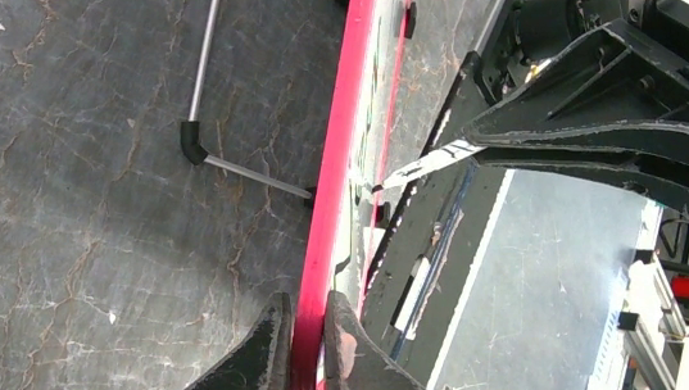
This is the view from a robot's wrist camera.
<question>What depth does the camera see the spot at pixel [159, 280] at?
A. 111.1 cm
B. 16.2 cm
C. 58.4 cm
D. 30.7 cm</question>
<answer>D.</answer>
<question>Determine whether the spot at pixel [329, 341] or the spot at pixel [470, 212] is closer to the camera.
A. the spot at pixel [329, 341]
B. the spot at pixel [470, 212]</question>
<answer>A.</answer>
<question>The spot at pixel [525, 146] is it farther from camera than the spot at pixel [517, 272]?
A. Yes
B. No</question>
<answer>B.</answer>
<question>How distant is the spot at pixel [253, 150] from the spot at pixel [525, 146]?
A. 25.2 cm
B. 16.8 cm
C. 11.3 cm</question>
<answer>B.</answer>
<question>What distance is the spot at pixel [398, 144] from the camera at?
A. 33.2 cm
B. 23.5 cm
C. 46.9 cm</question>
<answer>C.</answer>
